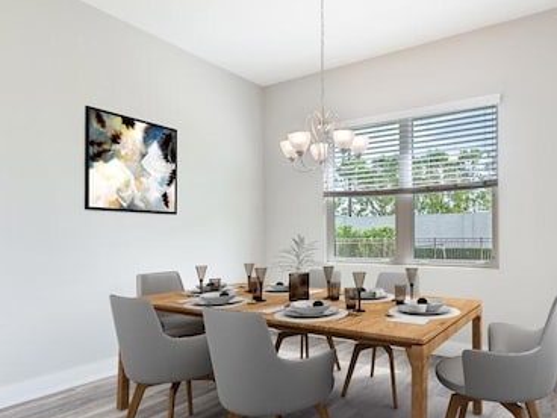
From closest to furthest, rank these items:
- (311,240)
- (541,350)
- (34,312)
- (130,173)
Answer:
(541,350), (34,312), (130,173), (311,240)

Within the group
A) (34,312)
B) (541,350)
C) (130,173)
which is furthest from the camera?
(130,173)

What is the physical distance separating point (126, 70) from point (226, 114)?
1.15 metres

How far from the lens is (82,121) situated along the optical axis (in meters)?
3.53

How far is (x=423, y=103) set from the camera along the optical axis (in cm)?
384

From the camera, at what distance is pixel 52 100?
3.38 m

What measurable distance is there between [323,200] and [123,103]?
2116 mm

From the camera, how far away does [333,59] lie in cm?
433

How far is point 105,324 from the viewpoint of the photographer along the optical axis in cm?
355

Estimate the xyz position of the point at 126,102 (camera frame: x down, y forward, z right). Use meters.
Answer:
(-0.88, 3.82, -1.25)

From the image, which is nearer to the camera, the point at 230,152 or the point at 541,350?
the point at 541,350

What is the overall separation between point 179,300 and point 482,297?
2.52 metres

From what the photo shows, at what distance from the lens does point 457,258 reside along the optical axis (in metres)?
3.59

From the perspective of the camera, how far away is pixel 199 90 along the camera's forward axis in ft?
14.6

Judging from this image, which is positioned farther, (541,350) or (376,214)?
(376,214)

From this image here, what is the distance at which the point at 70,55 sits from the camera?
351cm

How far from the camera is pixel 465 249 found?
11.6 ft

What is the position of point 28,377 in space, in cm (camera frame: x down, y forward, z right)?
(121, 308, -173)

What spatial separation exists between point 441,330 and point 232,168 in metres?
3.47

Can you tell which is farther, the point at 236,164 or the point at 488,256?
the point at 236,164

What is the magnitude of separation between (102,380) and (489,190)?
11.9 ft

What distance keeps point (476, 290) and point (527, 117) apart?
1528 millimetres

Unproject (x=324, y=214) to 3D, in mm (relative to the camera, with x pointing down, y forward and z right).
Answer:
(75, 4570, 551)
